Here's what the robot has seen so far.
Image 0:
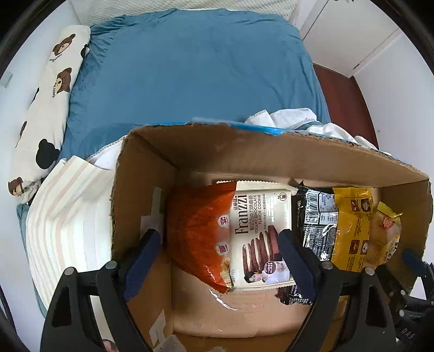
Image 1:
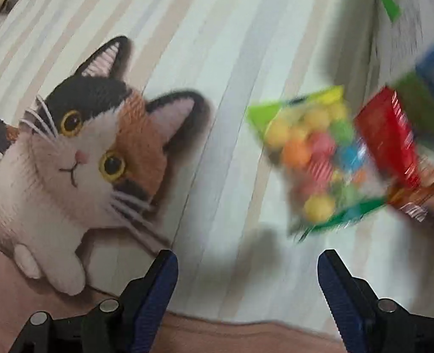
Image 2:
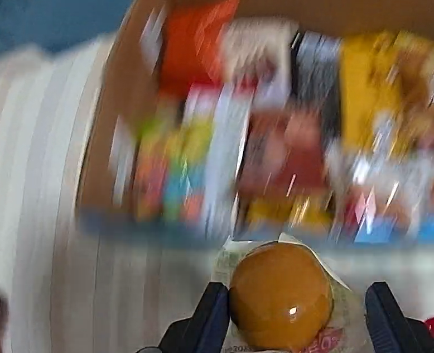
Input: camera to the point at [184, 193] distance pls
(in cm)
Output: 24.0 cm
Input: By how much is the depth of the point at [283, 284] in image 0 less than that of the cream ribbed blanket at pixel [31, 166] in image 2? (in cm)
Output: 16.3 cm
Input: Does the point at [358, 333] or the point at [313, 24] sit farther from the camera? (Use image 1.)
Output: the point at [313, 24]
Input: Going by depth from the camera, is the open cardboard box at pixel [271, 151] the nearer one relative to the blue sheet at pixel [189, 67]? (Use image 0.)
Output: yes
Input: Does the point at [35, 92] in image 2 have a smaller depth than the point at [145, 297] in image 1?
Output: no
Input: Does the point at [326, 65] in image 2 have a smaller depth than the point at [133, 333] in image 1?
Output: no
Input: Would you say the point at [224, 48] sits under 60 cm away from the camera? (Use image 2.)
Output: yes
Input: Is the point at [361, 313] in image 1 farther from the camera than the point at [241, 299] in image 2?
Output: no
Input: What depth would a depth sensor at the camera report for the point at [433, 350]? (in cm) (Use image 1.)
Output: 4.6 cm
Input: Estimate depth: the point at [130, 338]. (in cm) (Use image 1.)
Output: 6.0 cm
